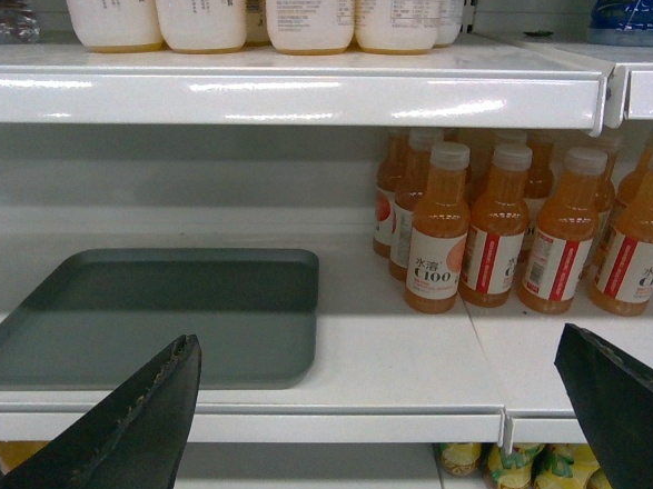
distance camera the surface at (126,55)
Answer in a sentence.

By my estimate, the surface at (126,55) is 32.3 cm from the camera.

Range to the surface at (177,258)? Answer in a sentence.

The distance from the camera to the surface at (177,258) is 63.0 cm.

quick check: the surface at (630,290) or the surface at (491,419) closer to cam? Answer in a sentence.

In the comparison between the surface at (630,290) and the surface at (491,419), the closer to the camera is the surface at (491,419).

